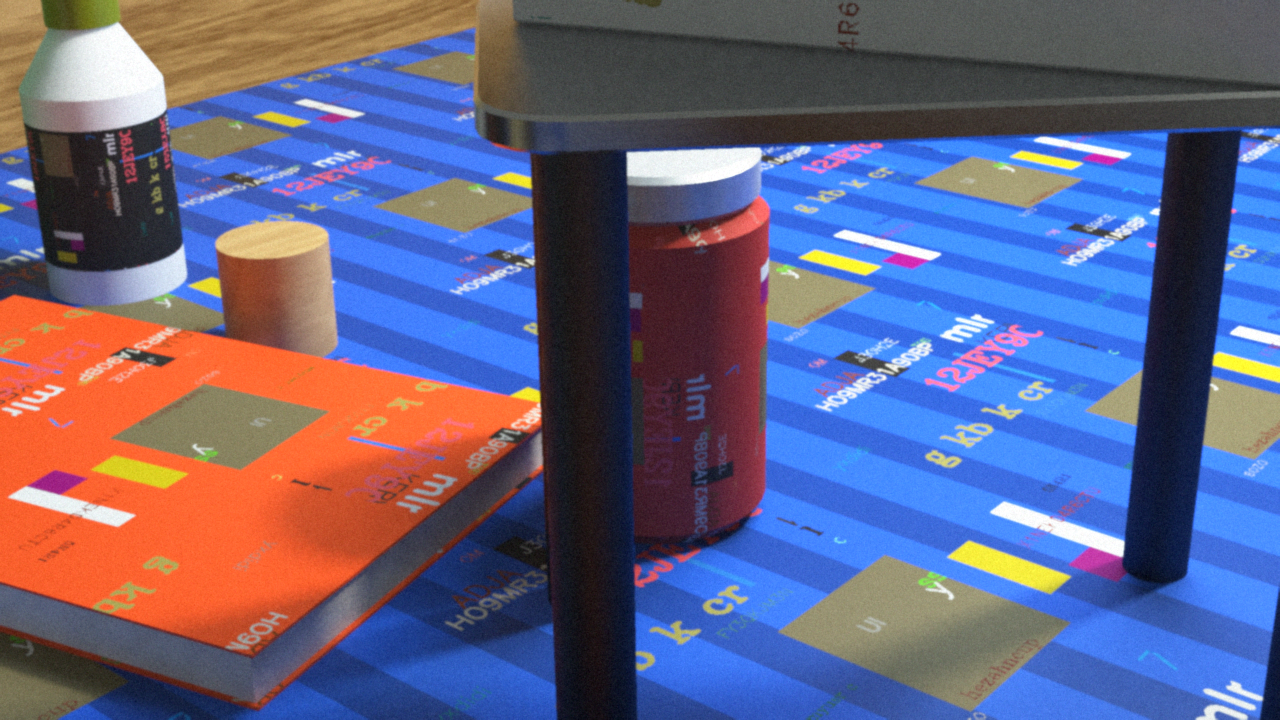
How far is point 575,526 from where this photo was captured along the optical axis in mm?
396

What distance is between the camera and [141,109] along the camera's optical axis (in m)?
0.731

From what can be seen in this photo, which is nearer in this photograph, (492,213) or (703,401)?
(703,401)

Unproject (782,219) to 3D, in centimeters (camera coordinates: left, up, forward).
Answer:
(-6.7, 6.6, 84.0)

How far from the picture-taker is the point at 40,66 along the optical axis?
72.4 cm

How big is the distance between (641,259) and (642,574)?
0.320 ft

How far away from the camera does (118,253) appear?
74.5cm

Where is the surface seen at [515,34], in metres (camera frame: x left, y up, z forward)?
(0.029, 0.076, 0.420)

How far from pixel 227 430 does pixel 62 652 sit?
0.365ft

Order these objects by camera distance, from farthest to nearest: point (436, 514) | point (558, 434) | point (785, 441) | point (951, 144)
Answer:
1. point (951, 144)
2. point (785, 441)
3. point (436, 514)
4. point (558, 434)

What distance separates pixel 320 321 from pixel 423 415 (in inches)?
4.10

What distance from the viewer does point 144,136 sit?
28.96 inches

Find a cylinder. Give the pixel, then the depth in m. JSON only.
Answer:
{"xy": [278, 286], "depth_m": 0.677}

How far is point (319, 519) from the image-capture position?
542mm

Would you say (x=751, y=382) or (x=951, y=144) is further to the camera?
(x=951, y=144)

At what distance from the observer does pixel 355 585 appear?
51.7 cm

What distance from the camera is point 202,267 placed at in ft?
2.599

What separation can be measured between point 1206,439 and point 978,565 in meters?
0.125
